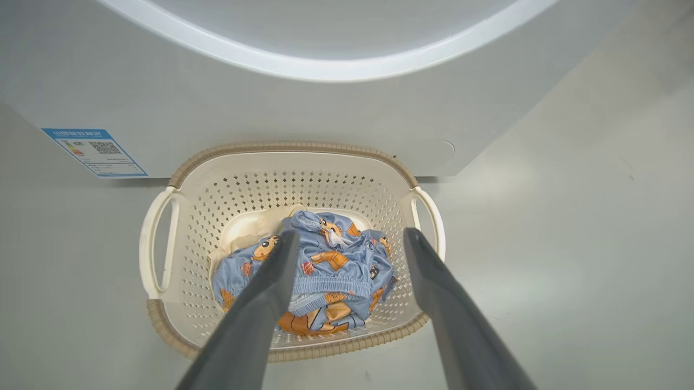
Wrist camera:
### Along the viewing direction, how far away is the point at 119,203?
0.344 m

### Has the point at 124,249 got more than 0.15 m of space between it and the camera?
Yes

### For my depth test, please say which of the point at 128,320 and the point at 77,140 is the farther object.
The point at 128,320

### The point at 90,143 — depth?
0.258 m

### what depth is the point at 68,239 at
0.313 m

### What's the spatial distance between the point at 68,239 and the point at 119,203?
0.069 m

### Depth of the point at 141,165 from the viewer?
0.302 m

